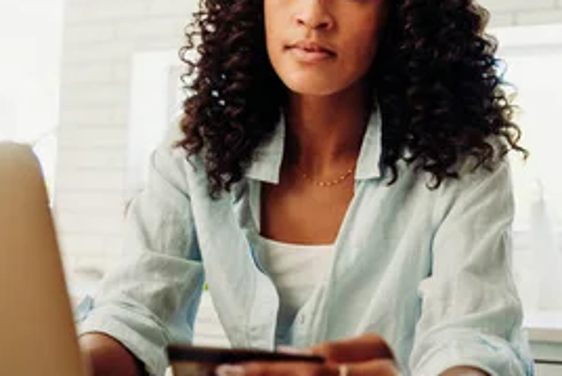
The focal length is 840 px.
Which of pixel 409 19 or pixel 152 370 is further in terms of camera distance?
pixel 409 19

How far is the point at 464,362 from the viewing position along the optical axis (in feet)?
2.85

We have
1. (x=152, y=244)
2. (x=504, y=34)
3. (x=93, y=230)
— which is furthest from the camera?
(x=93, y=230)

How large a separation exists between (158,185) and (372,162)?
0.36 metres

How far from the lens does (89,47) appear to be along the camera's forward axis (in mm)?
3289

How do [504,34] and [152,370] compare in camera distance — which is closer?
[152,370]

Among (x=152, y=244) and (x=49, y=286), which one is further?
(x=152, y=244)

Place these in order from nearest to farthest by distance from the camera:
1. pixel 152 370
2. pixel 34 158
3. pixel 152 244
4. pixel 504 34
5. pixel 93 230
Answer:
pixel 34 158
pixel 152 370
pixel 152 244
pixel 504 34
pixel 93 230

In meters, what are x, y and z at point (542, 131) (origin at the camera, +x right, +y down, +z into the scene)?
(0.88, -0.19, 2.75)

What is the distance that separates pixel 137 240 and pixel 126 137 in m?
1.88

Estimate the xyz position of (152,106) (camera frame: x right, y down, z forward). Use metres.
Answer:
(-0.49, -0.32, 3.25)

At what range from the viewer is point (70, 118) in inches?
130

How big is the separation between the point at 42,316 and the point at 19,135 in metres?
3.62

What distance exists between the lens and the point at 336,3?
4.28 ft

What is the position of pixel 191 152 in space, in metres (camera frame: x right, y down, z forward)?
(-0.15, -0.06, 1.41)

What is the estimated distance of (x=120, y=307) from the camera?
3.90 ft

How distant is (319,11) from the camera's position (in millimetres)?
1275

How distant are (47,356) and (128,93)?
9.16 ft

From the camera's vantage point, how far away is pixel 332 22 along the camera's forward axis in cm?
129

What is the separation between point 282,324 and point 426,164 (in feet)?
1.08

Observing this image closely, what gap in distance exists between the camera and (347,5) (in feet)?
4.29

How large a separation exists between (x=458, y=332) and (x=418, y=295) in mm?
301

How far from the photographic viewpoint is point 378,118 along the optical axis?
1360mm
